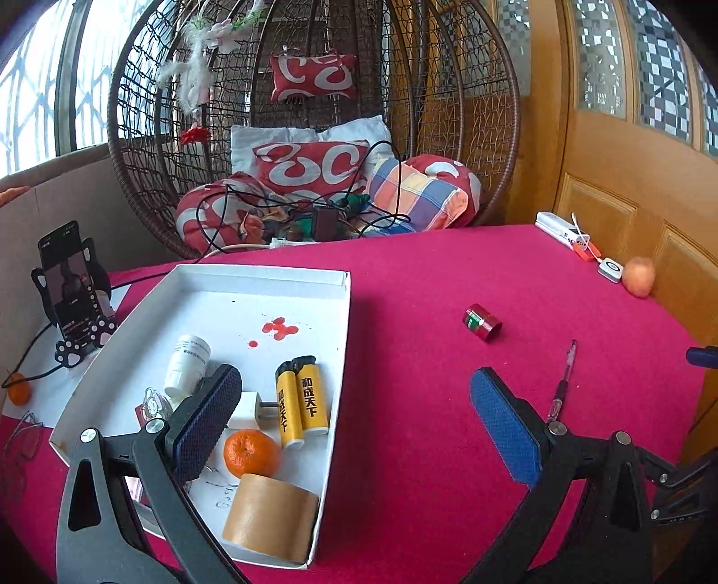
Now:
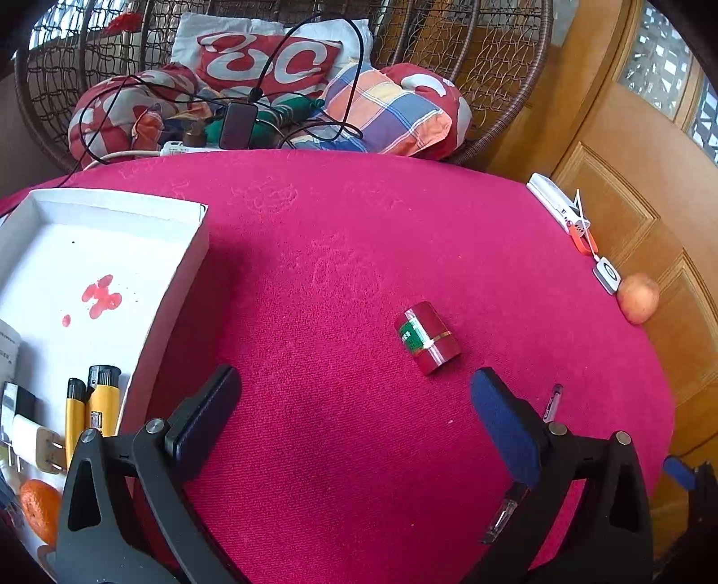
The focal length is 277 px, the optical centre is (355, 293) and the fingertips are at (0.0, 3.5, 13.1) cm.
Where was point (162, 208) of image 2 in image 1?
[314, 276]
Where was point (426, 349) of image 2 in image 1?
[481, 325]
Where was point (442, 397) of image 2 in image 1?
[497, 352]
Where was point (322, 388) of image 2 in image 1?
[433, 355]
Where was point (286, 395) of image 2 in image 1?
[415, 361]
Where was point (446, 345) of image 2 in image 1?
[492, 320]
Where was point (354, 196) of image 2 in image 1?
[419, 262]
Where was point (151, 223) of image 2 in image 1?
[305, 285]
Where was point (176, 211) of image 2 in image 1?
[327, 277]
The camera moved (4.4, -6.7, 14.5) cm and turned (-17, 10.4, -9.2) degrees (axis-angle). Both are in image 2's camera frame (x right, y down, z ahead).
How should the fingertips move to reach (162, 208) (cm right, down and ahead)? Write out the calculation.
Match in image 1: (314, 276)
Lens distortion: too large to triangulate
Depth ≈ 15.6 cm
Right of the camera ≈ -13.8 cm
Down from the camera ≈ -6.1 cm
From the fingertips = (right, down, depth) - fingertips = (-13.8, -6.1, 15.6) - (0.0, 3.5, 13.1) = (-13.8, -9.6, 2.5) cm
Would closing now pinch that exact spot? no
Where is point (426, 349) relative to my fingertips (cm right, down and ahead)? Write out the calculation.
Match in image 1: (481, 325)
Lens distortion: small
Without the rotation = (481, 325) rotated by (17, -10.4, 9.2) degrees = (425, 258)
Disparity in y = 258 - 349 = -91 px
Pixels from centre = 258 - 293 = -35 px
Depth = (focal length · move down - pixels from centre · move ahead) / disparity = (277 · (-6.7) - (-35) · 14.5) / (-91) = (-1855.9 - (-507.5)) / (-91) = -1348.4 / (-91) = 14.8 cm
Right of the camera ≈ 4.0 cm
Down from the camera ≈ 3.1 cm
From the fingertips = (right, down, depth) - fingertips = (4.0, 3.1, 14.8) - (0.0, 3.5, 13.1) = (4.0, -0.4, 1.7) cm
Would closing now pinch that exact spot? no
